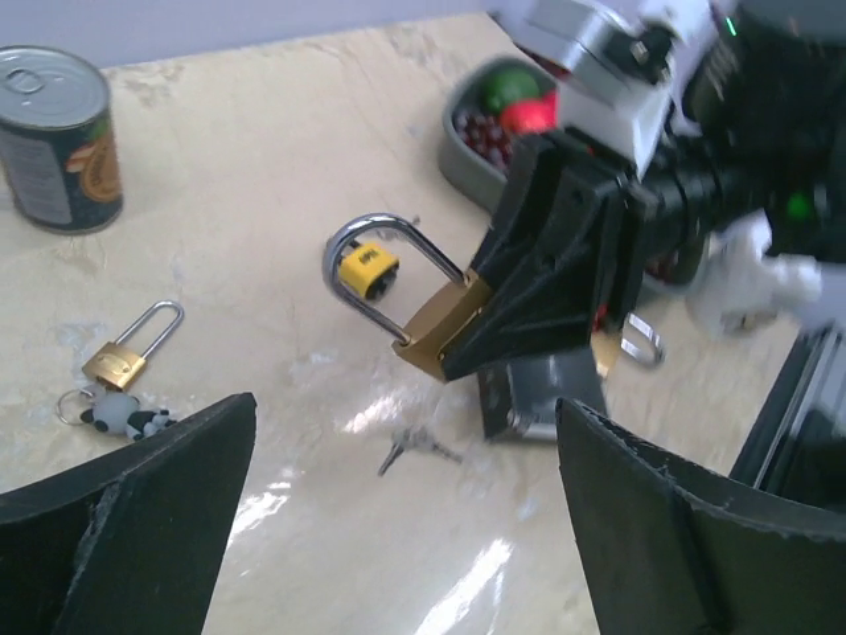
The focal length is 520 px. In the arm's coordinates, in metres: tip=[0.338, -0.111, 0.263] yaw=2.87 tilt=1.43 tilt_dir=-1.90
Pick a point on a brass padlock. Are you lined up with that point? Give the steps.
Brass padlock: at (115, 367)
Spot straight below the gripper: (290, 549)
Gap right in the image ≈ -0.135 m
Gap up in the image ≈ 0.106 m
Image right, in the arm's axes = (cos(yaw), sin(yaw)) = (cos(2.87), sin(2.87)) = (-0.963, 0.268)
Image up, in the arm's axes = (-sin(yaw), cos(yaw)) = (-0.268, -0.963)
Move = gap right × image right + gap up × image up = -0.135 × (-0.963, 0.268) + 0.106 × (-0.268, -0.963) = (0.102, -0.138) m
Goal = tip + move = (0.338, -0.111) + (0.102, -0.138) = (0.440, -0.249) m
Distance to move = √(0.102² + (-0.138)²) = 0.172 m
Lined up (within 0.02 m)? 0.172 ≥ 0.02, so no
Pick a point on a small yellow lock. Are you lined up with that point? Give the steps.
Small yellow lock: at (368, 267)
Spot straight below the gripper: (290, 549)
Gap right in the image ≈ 0.032 m
Gap up in the image ≈ 0.227 m
Image right, in the arm's axes = (cos(yaw), sin(yaw)) = (cos(2.87), sin(2.87)) = (-0.963, 0.268)
Image up, in the arm's axes = (-sin(yaw), cos(yaw)) = (-0.268, -0.963)
Move = gap right × image right + gap up × image up = 0.032 × (-0.963, 0.268) + 0.227 × (-0.268, -0.963) = (-0.092, -0.210) m
Goal = tip + move = (0.338, -0.111) + (-0.092, -0.210) = (0.246, -0.321) m
Distance to move = √((-0.092)² + (-0.210)²) = 0.229 m
Lined up (within 0.02 m)? 0.229 ≥ 0.02, so no
